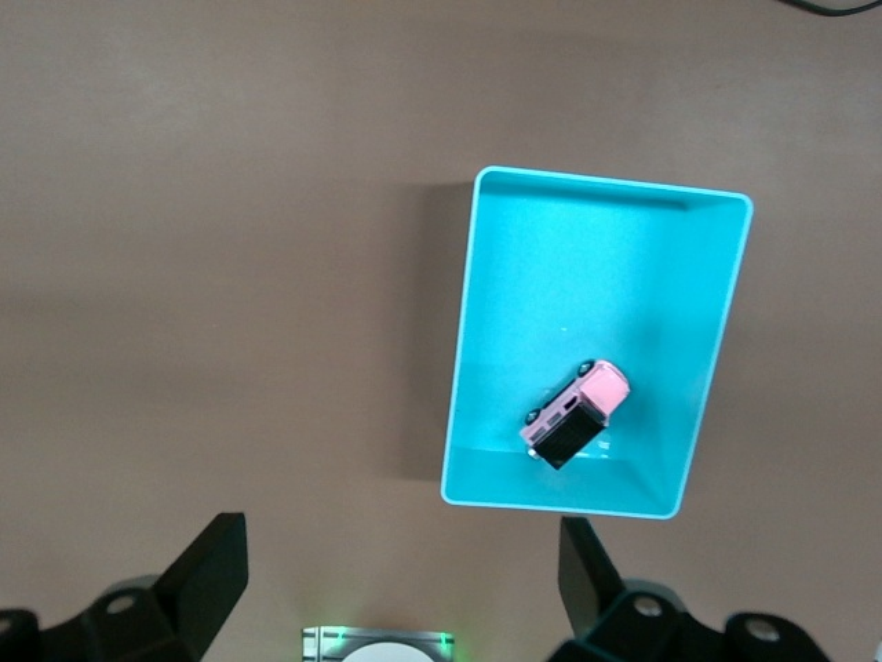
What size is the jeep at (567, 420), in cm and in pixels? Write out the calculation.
Physical size ≈ 12.8 cm
Edge pixels: (531, 454), (620, 372)
Size in pixels = √((620 − 531)² + (454 − 372)²) = 121 px
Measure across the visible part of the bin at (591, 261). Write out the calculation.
Physical size ≈ 25.1 cm
Edge pixels: (458, 333), (715, 362)
Size in pixels = √((715 − 458)² + (362 − 333)²) = 259 px
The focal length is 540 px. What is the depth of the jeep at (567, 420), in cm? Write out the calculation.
Distance from the camera = focal length × physical size / size in pixels = 540 × 12.8 / 121 = 57.1 cm
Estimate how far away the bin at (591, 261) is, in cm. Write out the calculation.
Distance from the camera = focal length × physical size / size in pixels = 540 × 25.1 / 259 = 52.3 cm
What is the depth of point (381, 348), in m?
0.578
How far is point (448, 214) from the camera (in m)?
0.544
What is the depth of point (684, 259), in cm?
53.7
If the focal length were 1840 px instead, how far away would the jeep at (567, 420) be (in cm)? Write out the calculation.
Distance from the camera = focal length × physical size / size in pixels = 1840 × 12.8 / 121 = 194.6 cm
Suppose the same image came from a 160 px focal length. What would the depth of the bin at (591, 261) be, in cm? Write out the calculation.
Distance from the camera = focal length × physical size / size in pixels = 160 × 25.1 / 259 = 15.5 cm
